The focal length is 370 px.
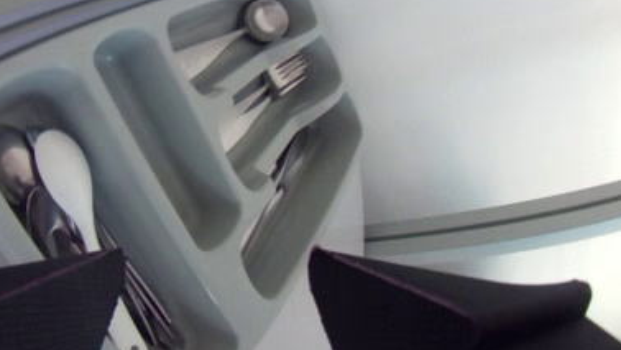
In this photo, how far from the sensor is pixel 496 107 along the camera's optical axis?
2.054 feet

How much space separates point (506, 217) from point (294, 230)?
1.173ft

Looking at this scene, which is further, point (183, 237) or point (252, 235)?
point (252, 235)

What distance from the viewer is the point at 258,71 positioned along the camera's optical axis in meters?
0.299

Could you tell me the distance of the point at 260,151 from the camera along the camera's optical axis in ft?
0.952

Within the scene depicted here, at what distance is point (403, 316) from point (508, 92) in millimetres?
660

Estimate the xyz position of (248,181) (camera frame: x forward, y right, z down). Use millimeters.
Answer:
(237, -39, 4)

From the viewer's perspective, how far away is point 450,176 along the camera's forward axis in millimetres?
740

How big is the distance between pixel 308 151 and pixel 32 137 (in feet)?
0.935

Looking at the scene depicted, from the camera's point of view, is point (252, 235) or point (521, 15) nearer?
point (252, 235)

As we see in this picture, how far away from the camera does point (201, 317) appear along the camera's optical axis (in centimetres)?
19.8

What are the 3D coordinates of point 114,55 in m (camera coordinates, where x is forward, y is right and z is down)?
(0.169, -0.101, -0.064)

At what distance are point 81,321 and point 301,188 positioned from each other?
27.9cm

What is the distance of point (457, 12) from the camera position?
1.793 feet

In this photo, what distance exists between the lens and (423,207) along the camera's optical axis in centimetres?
80.9

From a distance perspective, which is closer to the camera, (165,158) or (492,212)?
(165,158)

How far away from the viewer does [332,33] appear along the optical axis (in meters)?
0.626

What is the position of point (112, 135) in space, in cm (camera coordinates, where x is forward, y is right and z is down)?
(14.7, -8.6, -1.7)

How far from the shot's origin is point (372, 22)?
1.959ft

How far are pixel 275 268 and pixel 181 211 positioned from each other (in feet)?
0.272

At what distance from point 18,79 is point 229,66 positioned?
0.617ft

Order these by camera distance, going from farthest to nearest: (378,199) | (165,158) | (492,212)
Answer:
1. (378,199)
2. (492,212)
3. (165,158)

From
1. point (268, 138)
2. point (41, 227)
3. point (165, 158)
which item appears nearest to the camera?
point (41, 227)
